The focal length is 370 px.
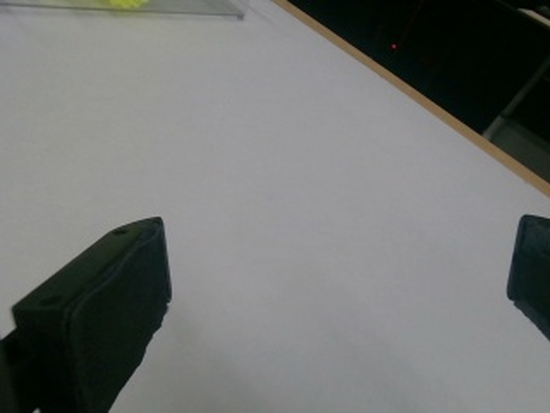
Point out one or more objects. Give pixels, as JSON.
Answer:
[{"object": "distant tray", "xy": [191, 7]}]

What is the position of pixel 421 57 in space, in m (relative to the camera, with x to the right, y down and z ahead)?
(0.676, -0.684, 1.659)

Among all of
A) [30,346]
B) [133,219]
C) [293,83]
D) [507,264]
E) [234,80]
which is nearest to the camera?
[30,346]

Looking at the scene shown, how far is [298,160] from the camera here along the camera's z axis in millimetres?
260

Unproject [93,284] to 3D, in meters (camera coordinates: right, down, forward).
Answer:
(-0.030, 0.013, 0.064)

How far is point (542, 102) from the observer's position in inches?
52.90

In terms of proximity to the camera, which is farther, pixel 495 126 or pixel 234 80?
pixel 495 126

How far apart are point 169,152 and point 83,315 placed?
0.17 meters

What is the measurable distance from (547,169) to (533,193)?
4.497 ft

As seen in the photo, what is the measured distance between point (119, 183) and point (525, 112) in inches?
64.63

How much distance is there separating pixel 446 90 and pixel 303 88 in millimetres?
1419

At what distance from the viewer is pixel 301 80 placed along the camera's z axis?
1.178 ft

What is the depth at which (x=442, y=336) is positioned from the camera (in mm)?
188

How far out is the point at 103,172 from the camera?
19.8cm

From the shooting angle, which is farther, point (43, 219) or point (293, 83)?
point (293, 83)

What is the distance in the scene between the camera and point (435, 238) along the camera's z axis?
247mm

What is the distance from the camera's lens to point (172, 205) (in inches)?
7.74

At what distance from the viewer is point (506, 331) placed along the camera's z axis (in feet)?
0.67
